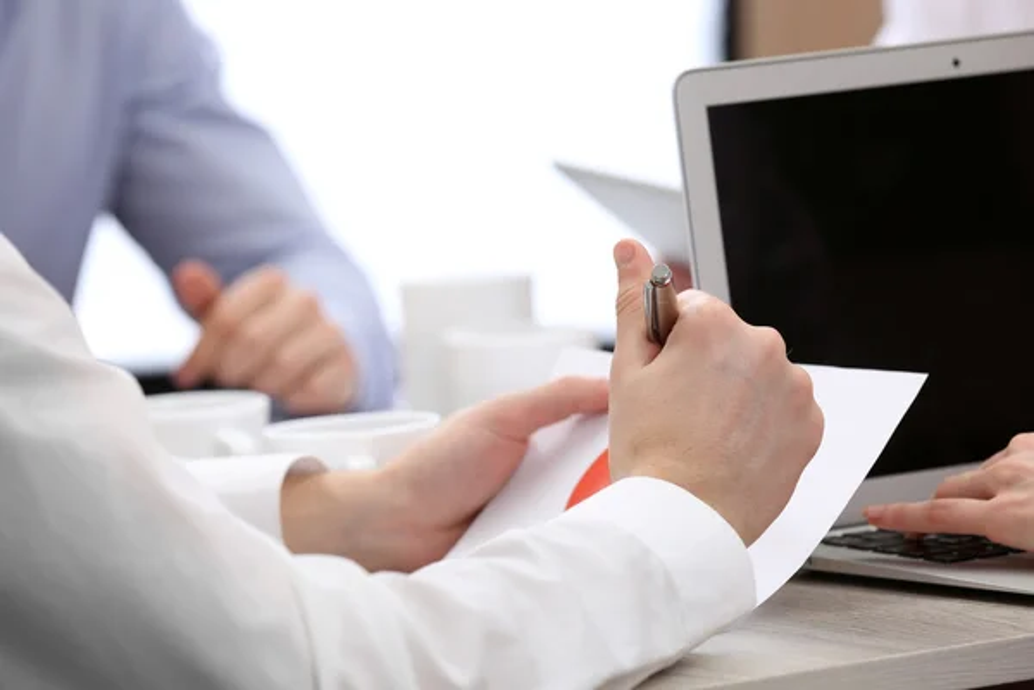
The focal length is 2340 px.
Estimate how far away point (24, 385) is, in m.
0.88
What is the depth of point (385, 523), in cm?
117.2
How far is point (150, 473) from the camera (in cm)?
88.0
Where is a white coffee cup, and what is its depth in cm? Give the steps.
Pixel: (350, 437)
Edges: (262, 444), (436, 425)
Span in pixels = √((436 - 262)² + (444 - 425)²) = 175 px
Real span ≈ 9.5 cm
Distance from the camera = focal length · real span / span in pixels = 2340 · 9.5 / 175 = 127.0 cm
